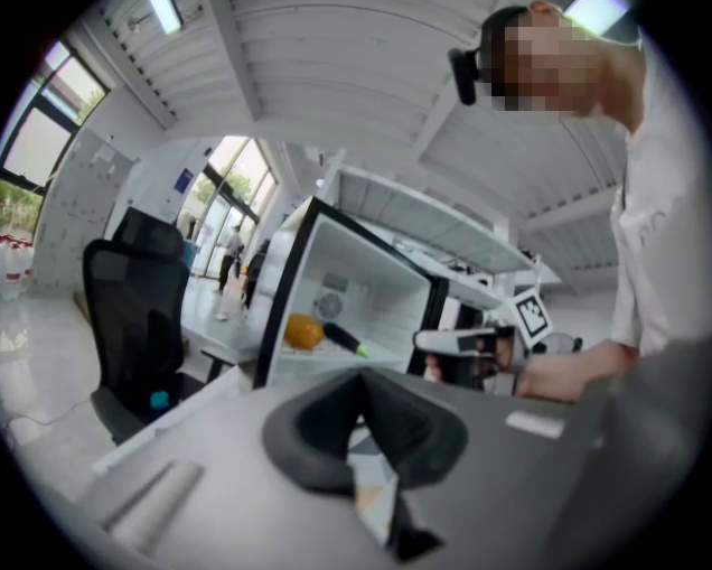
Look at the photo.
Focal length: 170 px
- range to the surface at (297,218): 270 mm
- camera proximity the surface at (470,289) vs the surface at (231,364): the surface at (231,364)
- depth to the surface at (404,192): 932 mm
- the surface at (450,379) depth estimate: 209 mm
